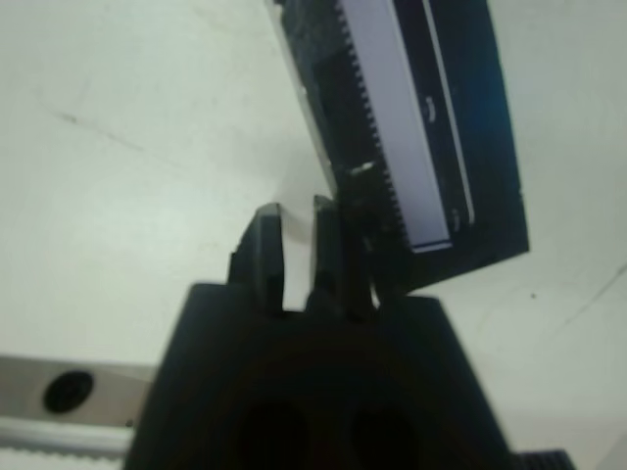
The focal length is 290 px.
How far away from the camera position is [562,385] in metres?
0.15

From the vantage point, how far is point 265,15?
9.0 cm

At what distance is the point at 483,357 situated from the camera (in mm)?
135

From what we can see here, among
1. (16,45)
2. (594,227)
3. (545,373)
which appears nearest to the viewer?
(16,45)

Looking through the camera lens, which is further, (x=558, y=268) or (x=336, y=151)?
(x=558, y=268)

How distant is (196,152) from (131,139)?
2.2 cm

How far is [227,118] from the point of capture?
0.328 feet

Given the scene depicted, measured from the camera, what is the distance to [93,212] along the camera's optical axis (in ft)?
0.36

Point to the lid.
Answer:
(431, 146)

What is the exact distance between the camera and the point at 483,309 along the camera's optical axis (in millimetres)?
126

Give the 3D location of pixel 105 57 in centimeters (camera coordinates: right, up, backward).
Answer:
(-6.2, 5.8, -9.3)

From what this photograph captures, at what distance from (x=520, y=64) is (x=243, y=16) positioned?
9.4cm

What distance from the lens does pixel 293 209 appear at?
111 millimetres

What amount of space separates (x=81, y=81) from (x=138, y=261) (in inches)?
2.59

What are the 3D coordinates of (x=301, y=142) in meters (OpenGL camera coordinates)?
(0.002, 0.034, -0.103)

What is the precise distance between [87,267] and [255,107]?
9.2cm

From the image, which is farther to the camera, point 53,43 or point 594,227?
point 594,227

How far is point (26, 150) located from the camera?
101mm
